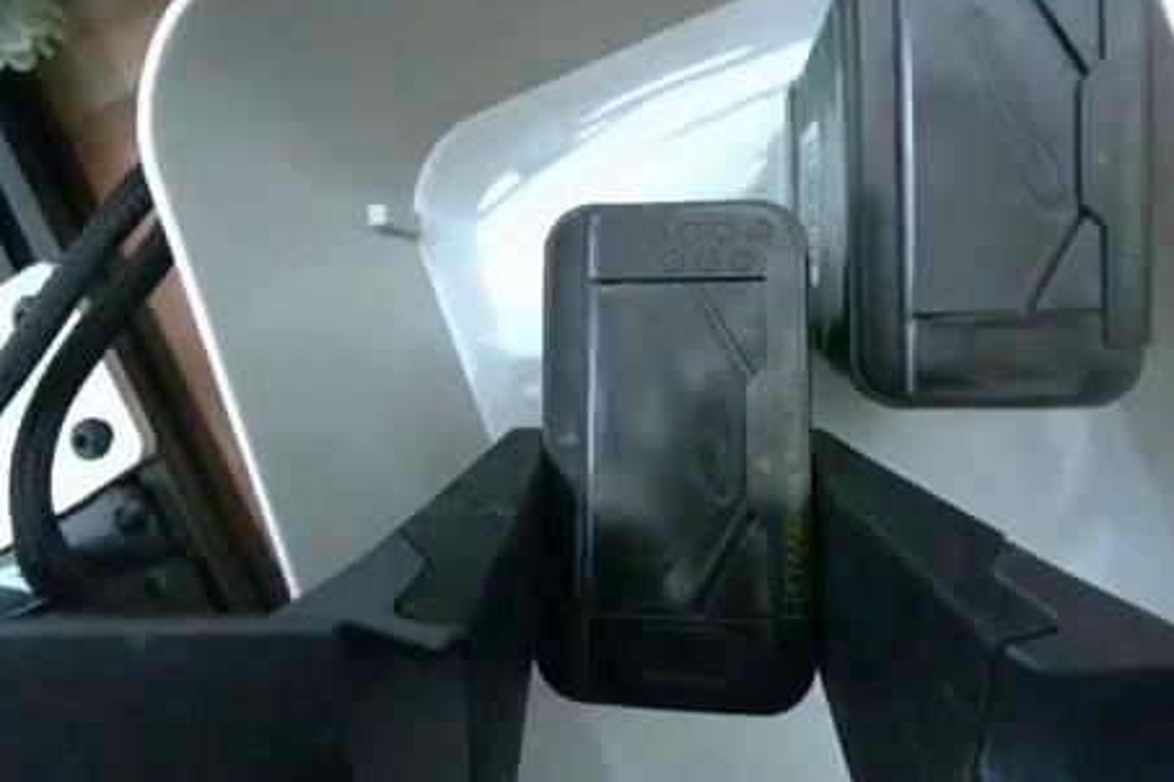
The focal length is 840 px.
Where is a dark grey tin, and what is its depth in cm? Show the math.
Pixel: (677, 462)
Edges: (677, 203), (677, 710)
Size in pixels = 710 - 203 = 507 px
Actual size ≈ 5.6 cm
Depth = focal length × actual size / size in pixels = 840 × 5.6 / 507 = 9.3 cm
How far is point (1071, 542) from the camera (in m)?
0.170
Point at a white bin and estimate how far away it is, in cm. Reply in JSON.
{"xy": [327, 161], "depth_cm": 15.8}
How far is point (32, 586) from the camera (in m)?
0.153
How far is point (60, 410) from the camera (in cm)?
16.0
